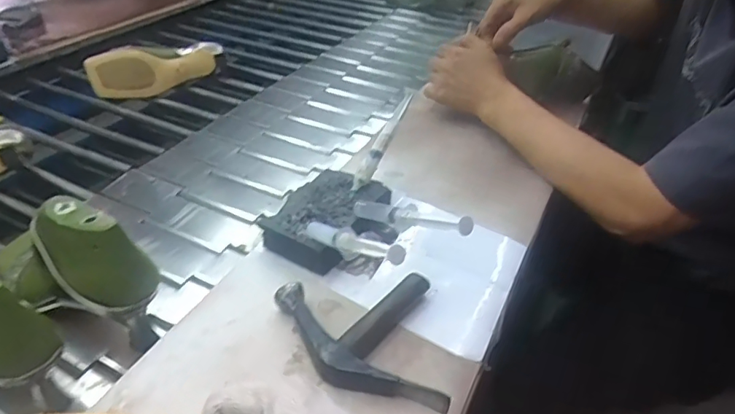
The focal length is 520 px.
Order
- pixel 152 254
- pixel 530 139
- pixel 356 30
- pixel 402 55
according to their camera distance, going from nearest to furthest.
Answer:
pixel 152 254
pixel 530 139
pixel 402 55
pixel 356 30

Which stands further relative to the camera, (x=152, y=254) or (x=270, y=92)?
(x=270, y=92)

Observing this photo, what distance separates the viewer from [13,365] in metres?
0.391

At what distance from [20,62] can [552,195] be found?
3.156 feet

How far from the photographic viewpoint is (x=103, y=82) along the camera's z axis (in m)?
0.897

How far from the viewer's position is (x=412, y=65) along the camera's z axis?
43.13 inches

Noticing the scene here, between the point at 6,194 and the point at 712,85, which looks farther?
the point at 6,194

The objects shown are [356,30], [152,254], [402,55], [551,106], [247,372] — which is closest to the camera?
[247,372]

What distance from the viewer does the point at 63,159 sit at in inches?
29.94

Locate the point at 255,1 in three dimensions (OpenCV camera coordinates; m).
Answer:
(-0.316, -0.582, 1.467)

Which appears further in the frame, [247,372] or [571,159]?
[571,159]

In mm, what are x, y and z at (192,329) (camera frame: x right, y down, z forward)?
(-152, 106, 449)

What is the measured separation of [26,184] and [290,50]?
615mm

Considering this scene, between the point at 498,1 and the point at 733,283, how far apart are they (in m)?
0.493

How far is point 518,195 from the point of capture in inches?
25.62

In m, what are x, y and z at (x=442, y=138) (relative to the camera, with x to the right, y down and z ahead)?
(0.106, -0.097, 0.734)

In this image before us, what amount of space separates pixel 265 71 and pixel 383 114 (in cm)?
28.6

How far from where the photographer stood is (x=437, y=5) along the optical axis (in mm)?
1381

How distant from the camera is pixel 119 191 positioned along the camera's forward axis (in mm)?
703

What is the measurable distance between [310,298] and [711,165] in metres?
0.423

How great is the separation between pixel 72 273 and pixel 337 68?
0.728 m

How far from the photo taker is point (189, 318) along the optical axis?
46.0 cm

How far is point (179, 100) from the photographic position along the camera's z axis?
93.0 centimetres
